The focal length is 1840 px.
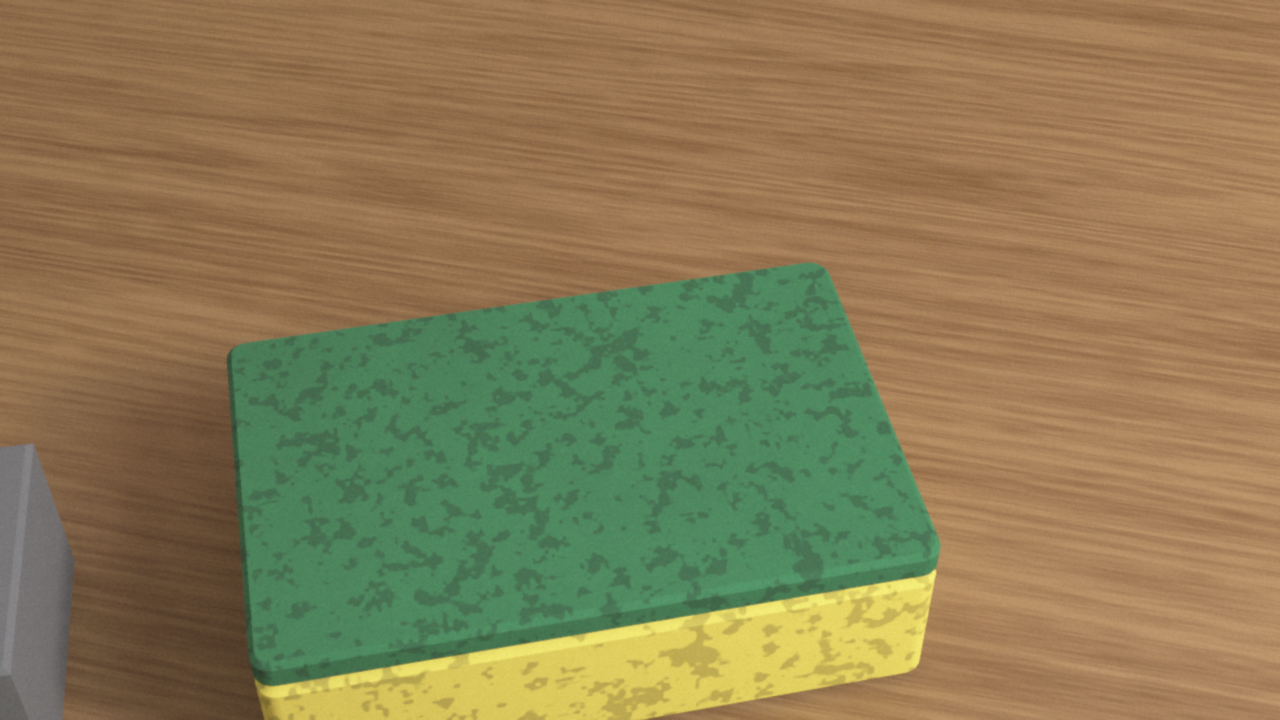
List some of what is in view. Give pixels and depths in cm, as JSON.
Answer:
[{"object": "sponge", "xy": [576, 508], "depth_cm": 30.0}]

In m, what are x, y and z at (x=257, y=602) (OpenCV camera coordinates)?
(-0.060, 0.038, 0.287)

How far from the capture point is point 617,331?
329mm

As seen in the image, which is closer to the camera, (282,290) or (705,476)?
(705,476)

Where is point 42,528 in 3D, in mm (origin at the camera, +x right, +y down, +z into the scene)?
(-101, 29, 311)

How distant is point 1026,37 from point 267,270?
19.3 centimetres

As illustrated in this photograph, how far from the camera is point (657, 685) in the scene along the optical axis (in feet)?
0.995

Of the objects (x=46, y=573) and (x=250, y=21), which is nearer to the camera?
(x=46, y=573)

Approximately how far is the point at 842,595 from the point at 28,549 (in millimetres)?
133

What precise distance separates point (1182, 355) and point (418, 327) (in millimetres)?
156

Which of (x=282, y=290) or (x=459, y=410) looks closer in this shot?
(x=459, y=410)

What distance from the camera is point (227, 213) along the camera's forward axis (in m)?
0.403

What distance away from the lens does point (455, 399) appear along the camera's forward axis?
317mm

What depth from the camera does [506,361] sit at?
0.324 metres

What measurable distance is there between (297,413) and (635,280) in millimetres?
97

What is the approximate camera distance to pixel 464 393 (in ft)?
1.045

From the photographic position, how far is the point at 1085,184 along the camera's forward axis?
410 millimetres

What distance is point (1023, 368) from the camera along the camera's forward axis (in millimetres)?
370
